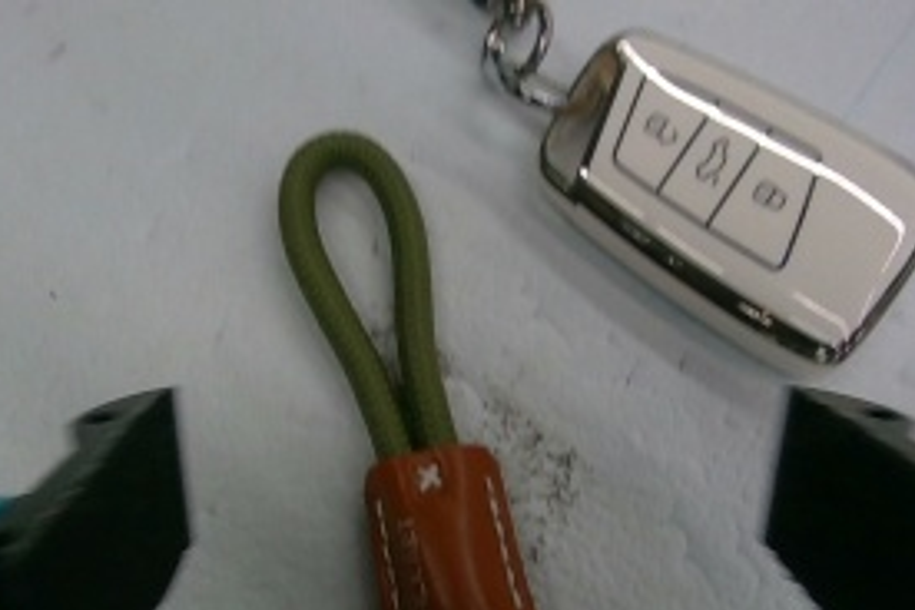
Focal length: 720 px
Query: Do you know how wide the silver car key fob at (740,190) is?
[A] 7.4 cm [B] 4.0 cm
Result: [B] 4.0 cm
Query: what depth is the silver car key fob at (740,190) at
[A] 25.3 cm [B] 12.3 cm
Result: [B] 12.3 cm
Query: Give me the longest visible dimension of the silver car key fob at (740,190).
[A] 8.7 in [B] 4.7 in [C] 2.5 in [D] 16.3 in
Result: [C] 2.5 in
